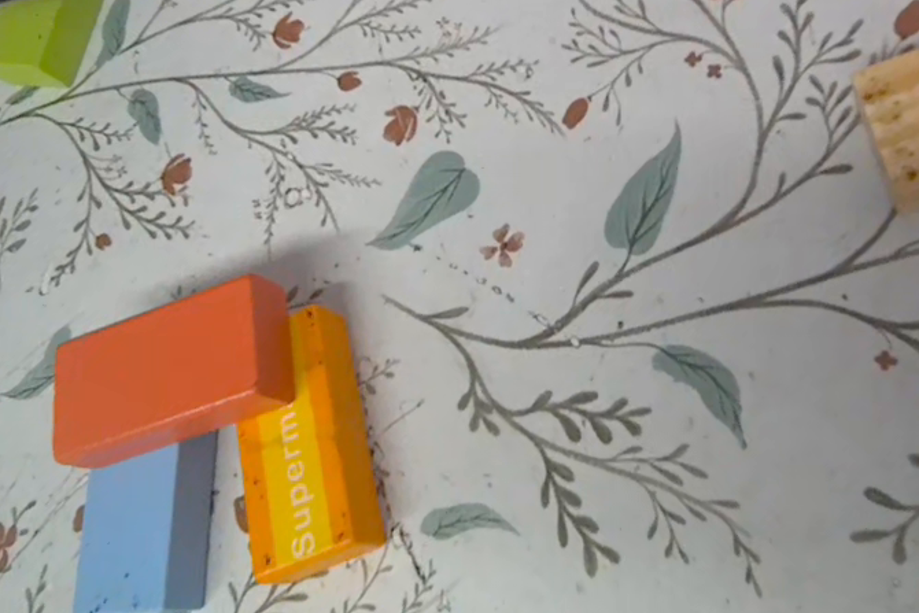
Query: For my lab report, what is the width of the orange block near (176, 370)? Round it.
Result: 3 cm
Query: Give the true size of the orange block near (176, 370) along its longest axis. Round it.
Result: 6 cm
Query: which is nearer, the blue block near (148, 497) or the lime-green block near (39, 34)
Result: the blue block
